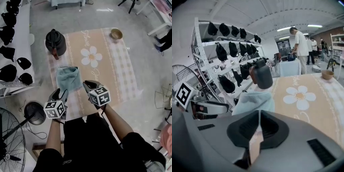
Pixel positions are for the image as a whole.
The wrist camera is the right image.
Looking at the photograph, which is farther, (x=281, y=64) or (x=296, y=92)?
(x=281, y=64)

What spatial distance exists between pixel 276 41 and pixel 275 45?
59.0cm

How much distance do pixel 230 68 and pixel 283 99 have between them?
74.2cm

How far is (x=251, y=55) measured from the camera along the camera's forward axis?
1412 millimetres

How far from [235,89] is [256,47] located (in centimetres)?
183.8

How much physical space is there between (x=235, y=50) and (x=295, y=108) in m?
0.943

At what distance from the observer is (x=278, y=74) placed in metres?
2.404

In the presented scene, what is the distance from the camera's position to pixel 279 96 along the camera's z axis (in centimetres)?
28.6

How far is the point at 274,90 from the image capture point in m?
0.351

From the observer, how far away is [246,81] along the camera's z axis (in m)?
0.929

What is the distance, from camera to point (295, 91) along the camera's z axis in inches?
10.29

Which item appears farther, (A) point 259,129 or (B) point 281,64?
(B) point 281,64

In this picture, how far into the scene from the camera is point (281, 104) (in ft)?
0.765

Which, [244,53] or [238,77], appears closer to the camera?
[238,77]

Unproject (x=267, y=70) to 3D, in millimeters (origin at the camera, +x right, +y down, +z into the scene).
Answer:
(64, -112, 339)

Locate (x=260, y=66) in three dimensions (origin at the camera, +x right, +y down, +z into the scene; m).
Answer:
(0.016, -0.134, 0.324)

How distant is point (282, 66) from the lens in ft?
4.728
